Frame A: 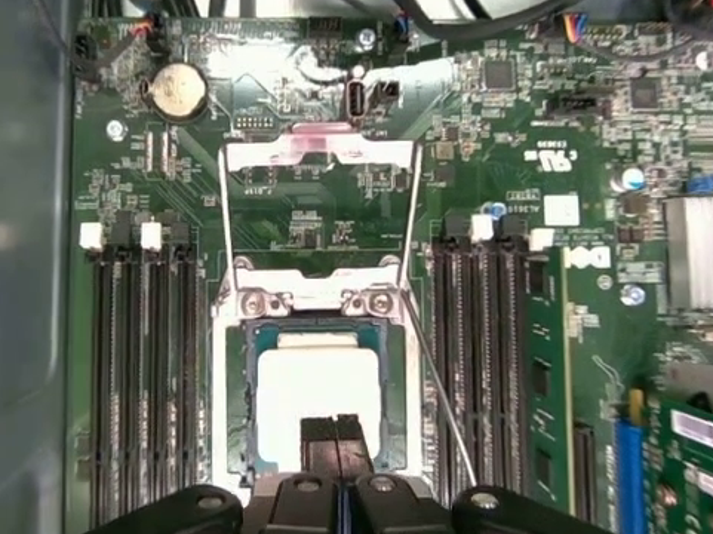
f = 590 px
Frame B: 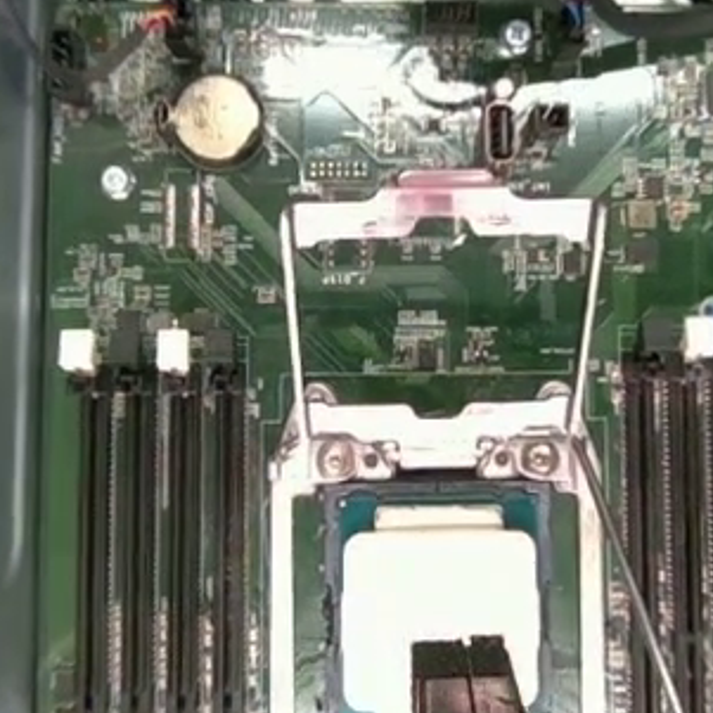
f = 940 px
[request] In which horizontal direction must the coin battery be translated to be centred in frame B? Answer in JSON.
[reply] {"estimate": "right"}
